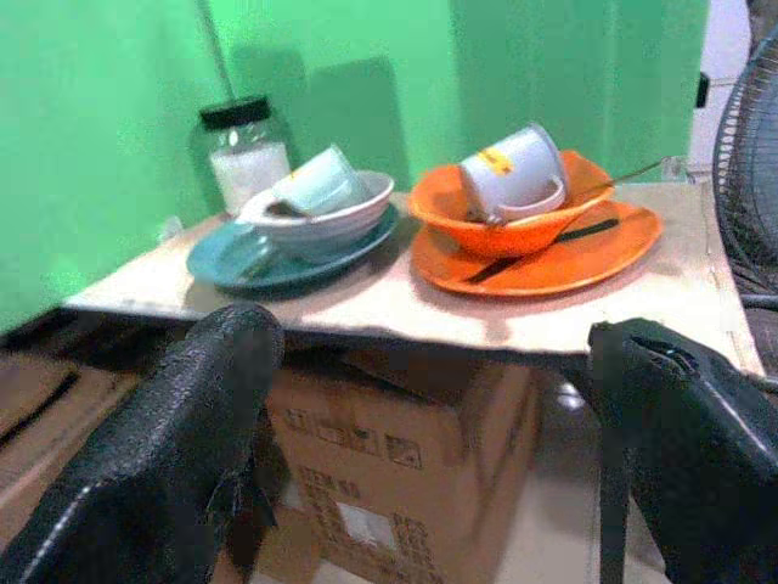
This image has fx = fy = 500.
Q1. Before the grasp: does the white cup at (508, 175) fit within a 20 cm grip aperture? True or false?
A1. True

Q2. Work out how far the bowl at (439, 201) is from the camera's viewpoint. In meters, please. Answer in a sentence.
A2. The estimated depth of the bowl at (439, 201) from the camera is 0.484 m.

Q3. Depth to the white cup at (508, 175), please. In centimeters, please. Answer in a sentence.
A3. Along the camera's viewing axis, the white cup at (508, 175) is 43.0 cm out.

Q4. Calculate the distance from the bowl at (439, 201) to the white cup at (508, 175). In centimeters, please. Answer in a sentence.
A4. A straight line from the bowl at (439, 201) to the white cup at (508, 175) would be 7.8 cm long.

